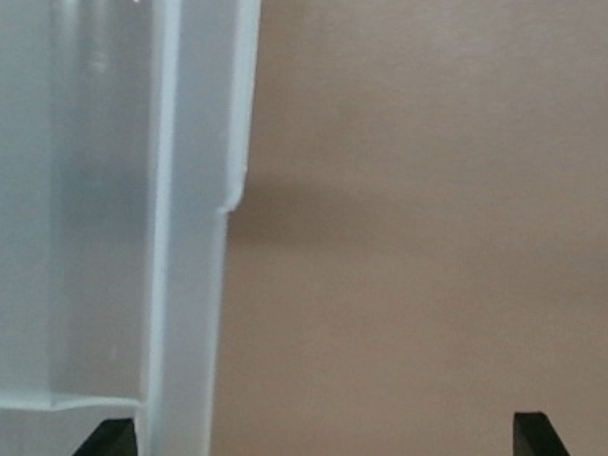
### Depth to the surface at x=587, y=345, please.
13.6 in

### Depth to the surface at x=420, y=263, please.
12.9 in

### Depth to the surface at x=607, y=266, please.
13.0 in

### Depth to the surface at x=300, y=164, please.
12.2 in

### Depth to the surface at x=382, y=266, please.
12.9 in

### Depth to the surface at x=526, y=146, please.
12.1 in

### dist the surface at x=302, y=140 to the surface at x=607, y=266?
7.0 in

